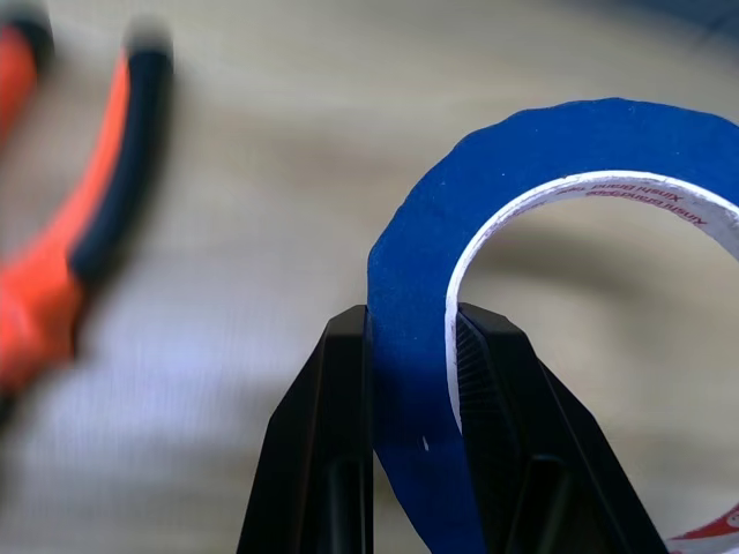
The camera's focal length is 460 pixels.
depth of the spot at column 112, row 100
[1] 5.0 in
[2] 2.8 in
[1] 5.0 in
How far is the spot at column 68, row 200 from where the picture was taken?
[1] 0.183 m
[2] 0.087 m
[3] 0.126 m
[3] 0.126 m
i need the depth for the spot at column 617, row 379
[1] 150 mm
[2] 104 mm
[1] 150 mm
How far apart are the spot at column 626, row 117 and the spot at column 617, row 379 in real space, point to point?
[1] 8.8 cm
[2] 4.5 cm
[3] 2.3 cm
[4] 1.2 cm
[1] 8.8 cm
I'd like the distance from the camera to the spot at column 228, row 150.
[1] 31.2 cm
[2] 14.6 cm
[2] 14.6 cm
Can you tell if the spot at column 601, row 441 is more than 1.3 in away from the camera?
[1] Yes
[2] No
[1] Yes
